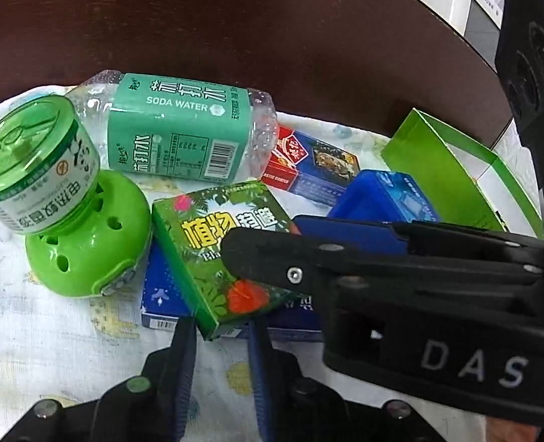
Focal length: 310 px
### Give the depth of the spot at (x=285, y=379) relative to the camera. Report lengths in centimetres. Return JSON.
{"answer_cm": 8.1}

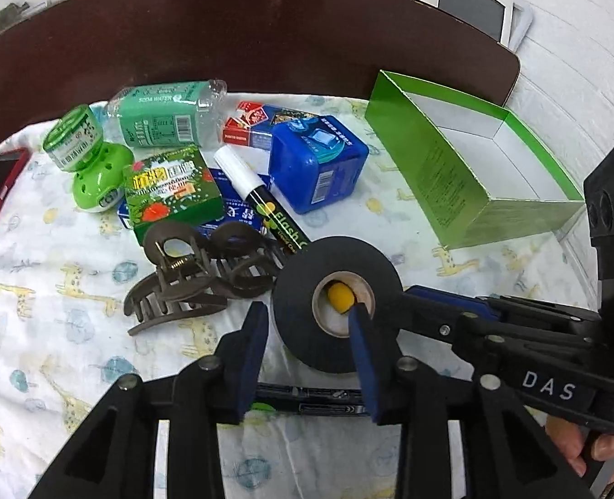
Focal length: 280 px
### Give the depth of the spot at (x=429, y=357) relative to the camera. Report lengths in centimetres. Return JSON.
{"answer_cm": 16.6}

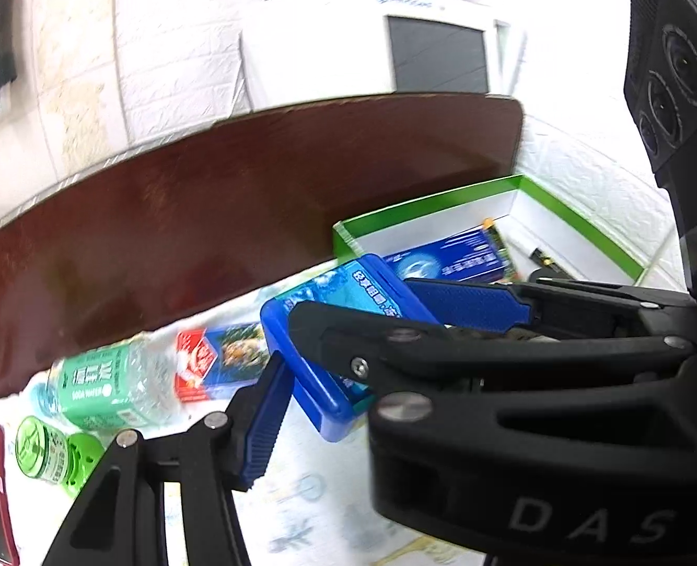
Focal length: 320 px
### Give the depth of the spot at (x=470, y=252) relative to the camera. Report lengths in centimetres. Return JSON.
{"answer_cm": 28.7}

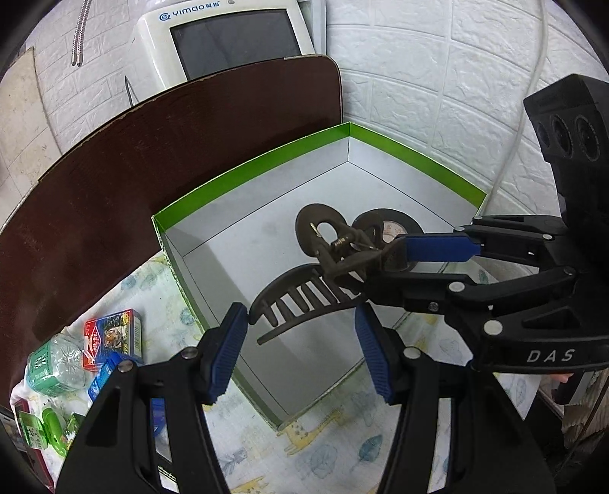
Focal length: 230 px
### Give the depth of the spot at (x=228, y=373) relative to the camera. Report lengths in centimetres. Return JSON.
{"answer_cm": 8.0}

